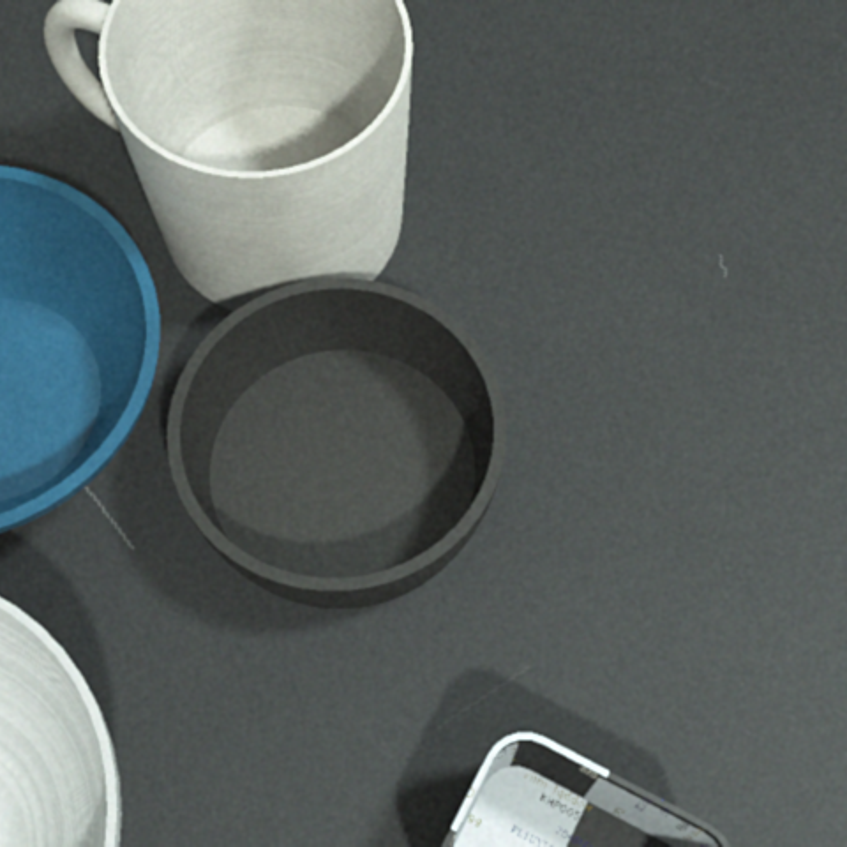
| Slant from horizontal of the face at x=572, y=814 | 0 degrees |
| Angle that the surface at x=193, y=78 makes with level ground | 88 degrees |
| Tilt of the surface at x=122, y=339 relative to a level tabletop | 58 degrees |
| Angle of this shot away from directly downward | 23 degrees |
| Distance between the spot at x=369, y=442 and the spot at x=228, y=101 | 14.4 cm |
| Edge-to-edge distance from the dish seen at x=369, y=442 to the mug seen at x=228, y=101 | 0.6 cm |
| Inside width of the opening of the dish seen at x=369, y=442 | 10.1 cm |
